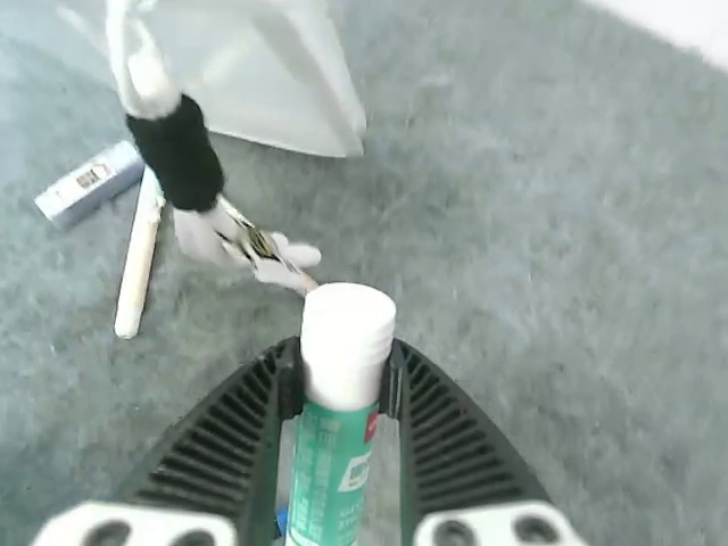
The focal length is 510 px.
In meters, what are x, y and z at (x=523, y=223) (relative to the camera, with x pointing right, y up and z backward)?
(0.093, 0.032, -0.323)

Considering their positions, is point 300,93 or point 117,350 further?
point 300,93

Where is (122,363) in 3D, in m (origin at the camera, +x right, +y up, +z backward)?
(-0.133, -0.047, -0.271)

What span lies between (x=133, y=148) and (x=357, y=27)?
0.19 metres

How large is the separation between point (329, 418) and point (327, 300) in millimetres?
28

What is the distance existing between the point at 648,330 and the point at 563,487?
4.14 inches

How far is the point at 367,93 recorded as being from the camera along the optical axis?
1.181 ft

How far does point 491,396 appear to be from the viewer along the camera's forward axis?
0.900 feet

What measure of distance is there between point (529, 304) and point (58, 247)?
27.4 centimetres

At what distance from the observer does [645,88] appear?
37.9 centimetres

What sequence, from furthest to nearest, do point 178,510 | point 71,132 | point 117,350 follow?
point 71,132 > point 117,350 > point 178,510

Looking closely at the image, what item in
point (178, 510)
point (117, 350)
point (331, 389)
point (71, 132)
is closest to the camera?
point (178, 510)

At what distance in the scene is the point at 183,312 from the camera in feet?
0.93

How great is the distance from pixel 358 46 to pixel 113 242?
0.22 metres

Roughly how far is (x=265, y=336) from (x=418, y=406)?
0.611ft

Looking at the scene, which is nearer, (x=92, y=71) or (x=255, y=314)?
(x=255, y=314)

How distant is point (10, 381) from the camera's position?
26.3 cm

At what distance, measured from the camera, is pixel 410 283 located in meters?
0.30

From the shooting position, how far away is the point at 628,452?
26.7 centimetres

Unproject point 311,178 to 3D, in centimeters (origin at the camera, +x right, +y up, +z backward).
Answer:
(-4.1, 6.1, -32.7)

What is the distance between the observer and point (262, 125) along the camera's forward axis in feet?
1.12

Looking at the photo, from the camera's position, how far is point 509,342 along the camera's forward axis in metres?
0.29
